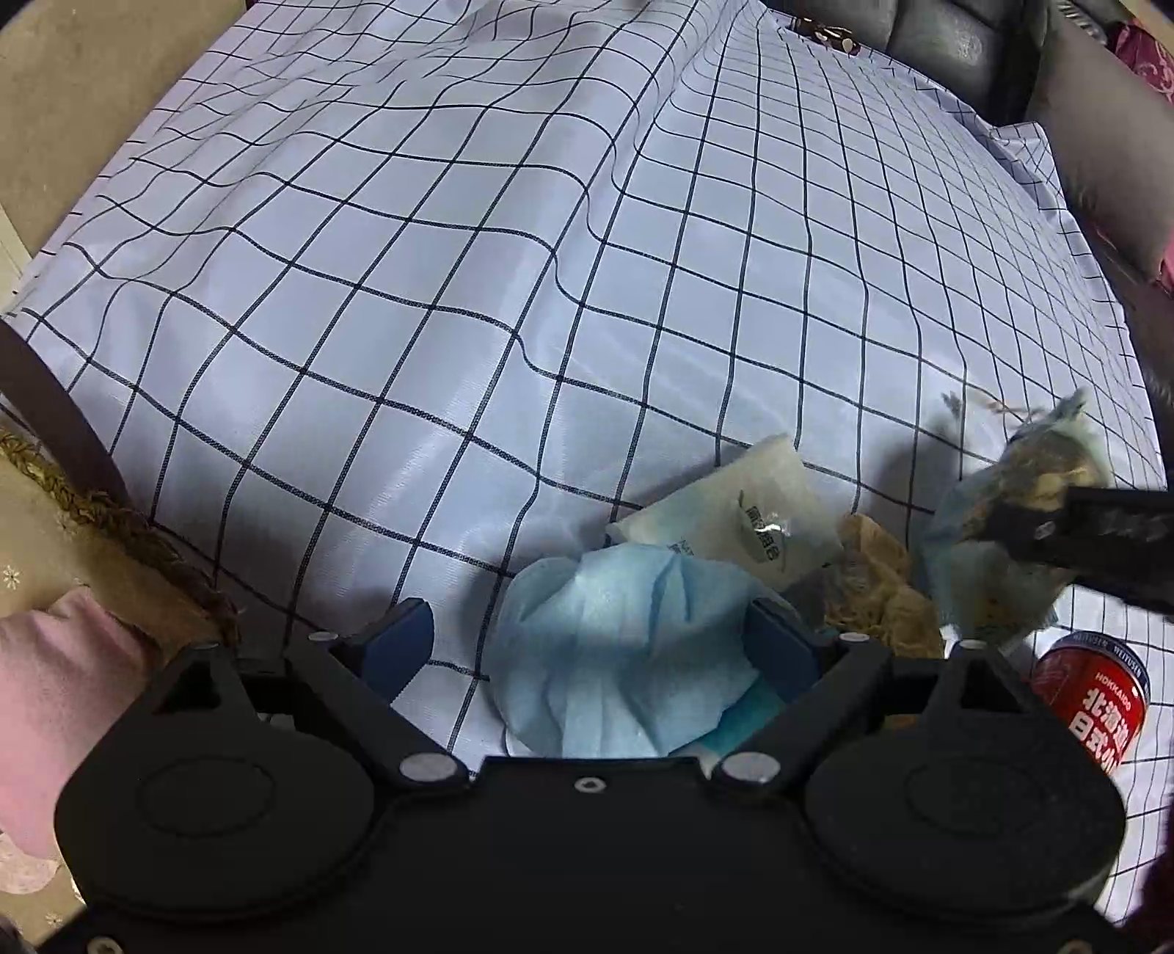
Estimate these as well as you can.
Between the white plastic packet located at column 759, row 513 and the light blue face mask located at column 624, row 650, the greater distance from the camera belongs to the white plastic packet.
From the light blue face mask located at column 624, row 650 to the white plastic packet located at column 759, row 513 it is 73 millimetres.
